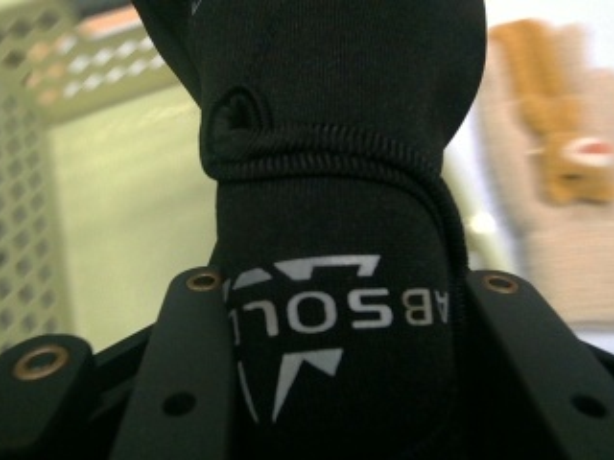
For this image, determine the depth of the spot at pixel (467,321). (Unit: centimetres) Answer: 8.0 cm
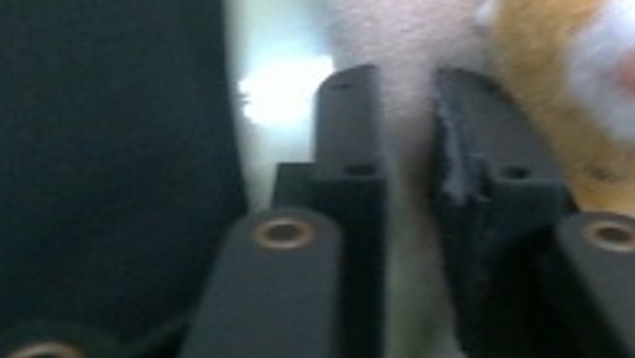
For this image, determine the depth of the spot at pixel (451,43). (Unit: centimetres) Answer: 9.9 cm
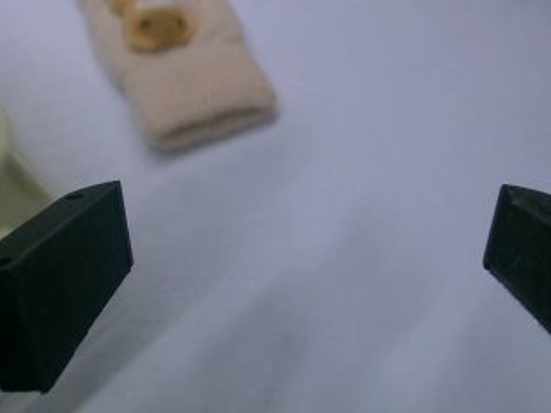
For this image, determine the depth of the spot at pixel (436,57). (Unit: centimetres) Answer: 23.5 cm
